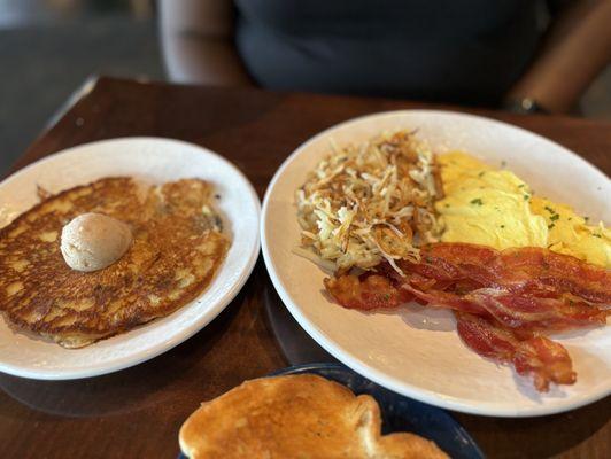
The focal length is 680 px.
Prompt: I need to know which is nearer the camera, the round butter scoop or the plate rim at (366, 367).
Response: plate rim

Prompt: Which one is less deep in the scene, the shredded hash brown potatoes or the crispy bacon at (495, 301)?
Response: crispy bacon

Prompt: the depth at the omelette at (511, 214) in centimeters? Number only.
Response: 48.3

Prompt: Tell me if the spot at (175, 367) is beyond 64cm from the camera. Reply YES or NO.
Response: NO

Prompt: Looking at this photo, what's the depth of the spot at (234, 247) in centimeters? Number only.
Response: 48.1

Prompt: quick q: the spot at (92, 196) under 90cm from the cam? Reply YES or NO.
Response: YES

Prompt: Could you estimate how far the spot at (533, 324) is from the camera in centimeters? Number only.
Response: 42.0

